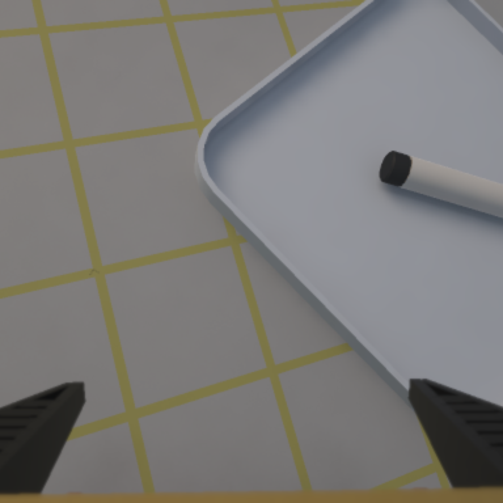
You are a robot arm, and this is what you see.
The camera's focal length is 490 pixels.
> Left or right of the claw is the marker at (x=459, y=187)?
Compared with the jaws, the marker at (x=459, y=187) is off to the right.
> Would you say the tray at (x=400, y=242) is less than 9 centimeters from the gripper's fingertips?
Nope
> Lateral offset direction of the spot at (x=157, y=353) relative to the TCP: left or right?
Measured against the claw, the spot at (x=157, y=353) lies left.
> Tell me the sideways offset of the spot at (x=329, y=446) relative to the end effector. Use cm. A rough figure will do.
To line the gripper up with the spot at (x=329, y=446), it needs to move 3 centimeters right.
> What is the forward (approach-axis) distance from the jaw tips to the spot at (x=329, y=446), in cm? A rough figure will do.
The fingertips would draw level with the spot at (x=329, y=446) after a forward move of 9 centimeters.
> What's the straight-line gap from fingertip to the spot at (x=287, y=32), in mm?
The spot at (x=287, y=32) lies roughly 214 millimeters from the fingertips.
